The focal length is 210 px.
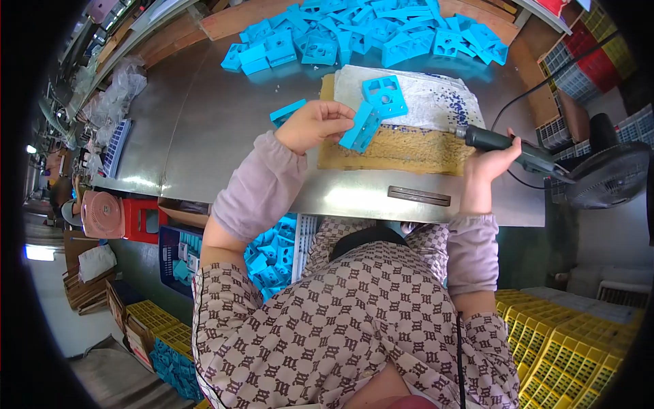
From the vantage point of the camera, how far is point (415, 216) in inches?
16.87

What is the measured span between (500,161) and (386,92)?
0.894 ft

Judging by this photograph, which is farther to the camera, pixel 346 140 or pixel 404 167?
pixel 404 167

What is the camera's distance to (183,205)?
93.5 cm

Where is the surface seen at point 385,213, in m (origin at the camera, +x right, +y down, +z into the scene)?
(0.087, 0.031, 0.435)

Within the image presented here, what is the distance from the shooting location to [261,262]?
0.82 metres

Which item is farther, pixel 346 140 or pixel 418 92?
pixel 418 92

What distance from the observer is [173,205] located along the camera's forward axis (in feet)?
3.29

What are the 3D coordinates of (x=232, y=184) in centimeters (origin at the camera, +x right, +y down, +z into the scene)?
(-16.8, -2.1, 28.2)

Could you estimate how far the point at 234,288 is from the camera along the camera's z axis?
9.10 inches

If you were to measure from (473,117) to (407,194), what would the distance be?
0.850 feet

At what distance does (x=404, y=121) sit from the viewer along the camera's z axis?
42.3 cm

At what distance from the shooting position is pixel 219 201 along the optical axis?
11.34 inches

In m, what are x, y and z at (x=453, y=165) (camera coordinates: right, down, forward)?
(0.245, -0.073, 0.421)

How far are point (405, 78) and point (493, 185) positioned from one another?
34.9cm

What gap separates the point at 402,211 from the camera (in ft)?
1.42

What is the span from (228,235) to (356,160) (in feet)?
0.94

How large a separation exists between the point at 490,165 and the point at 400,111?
219 mm

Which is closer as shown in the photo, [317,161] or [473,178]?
[473,178]

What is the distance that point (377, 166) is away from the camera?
1.414 ft

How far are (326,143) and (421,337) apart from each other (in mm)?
389
